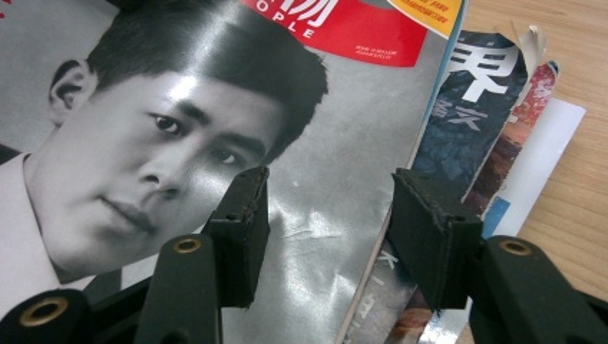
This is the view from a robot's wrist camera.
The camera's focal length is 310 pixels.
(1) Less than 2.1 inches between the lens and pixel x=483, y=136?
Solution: no
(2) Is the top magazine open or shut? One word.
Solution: Shut
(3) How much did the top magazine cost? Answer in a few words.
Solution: Can't tell from the photo.
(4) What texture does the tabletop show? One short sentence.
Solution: The tabletop shows a light brown wood grain.
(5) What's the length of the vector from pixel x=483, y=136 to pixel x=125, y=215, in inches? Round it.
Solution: It's about 6 inches.
